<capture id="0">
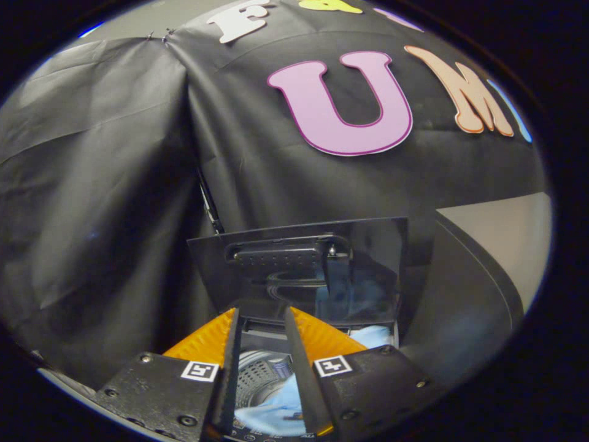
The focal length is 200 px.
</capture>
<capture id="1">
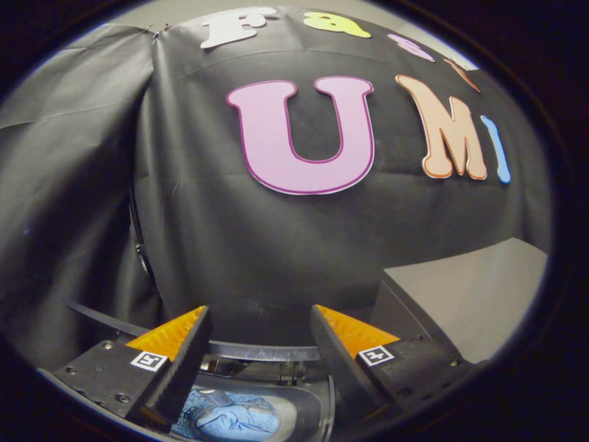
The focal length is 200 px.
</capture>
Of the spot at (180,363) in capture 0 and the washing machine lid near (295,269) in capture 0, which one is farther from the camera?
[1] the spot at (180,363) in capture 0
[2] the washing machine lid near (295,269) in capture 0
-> [2]
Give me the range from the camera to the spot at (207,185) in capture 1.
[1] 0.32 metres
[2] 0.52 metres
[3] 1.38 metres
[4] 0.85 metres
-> [1]
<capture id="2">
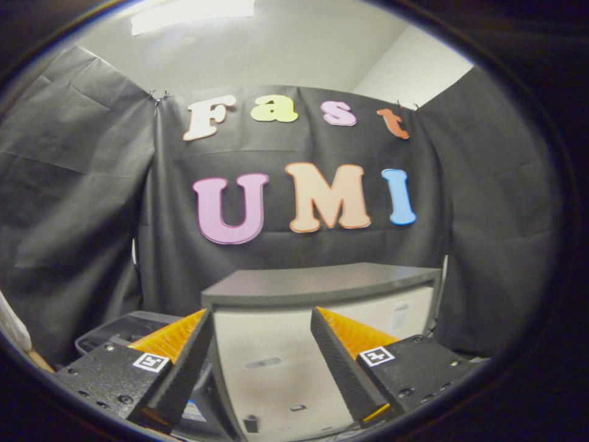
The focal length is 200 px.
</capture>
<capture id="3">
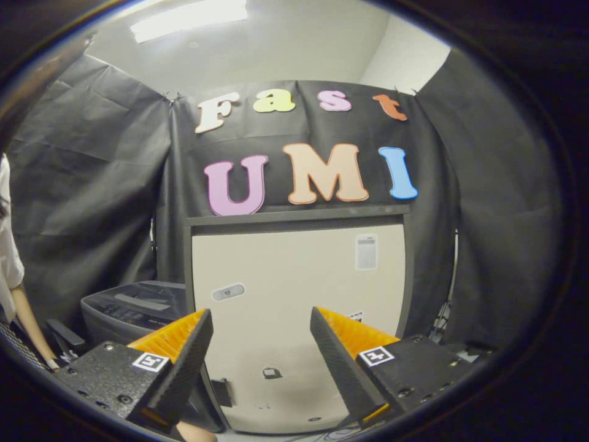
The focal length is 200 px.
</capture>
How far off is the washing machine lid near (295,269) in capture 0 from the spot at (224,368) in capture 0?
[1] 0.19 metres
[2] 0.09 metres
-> [1]
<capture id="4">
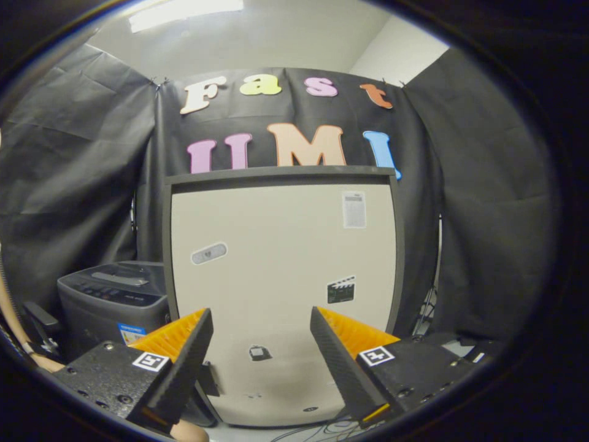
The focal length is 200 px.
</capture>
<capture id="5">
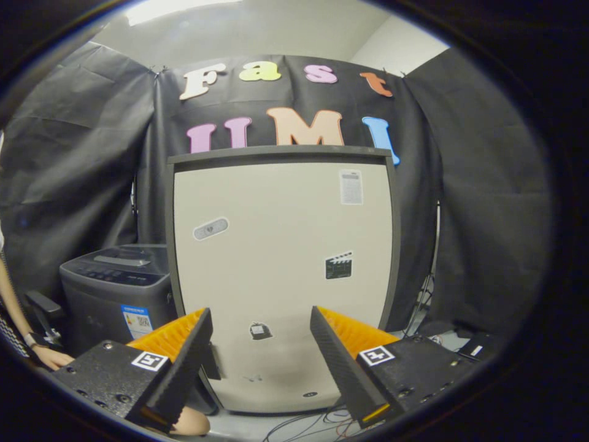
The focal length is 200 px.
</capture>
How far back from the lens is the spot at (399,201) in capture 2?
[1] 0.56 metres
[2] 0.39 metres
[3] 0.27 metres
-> [1]
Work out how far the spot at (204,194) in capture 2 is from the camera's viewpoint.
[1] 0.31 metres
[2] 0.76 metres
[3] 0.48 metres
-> [3]
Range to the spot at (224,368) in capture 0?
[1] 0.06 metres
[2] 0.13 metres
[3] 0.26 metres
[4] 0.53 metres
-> [1]
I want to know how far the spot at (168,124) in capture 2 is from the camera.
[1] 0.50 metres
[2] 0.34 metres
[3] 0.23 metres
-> [1]
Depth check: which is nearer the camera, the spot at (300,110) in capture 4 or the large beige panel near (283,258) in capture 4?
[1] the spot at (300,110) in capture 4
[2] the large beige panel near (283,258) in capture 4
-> [2]
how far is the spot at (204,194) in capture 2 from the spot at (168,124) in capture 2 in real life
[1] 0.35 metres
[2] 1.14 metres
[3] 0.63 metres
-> [1]
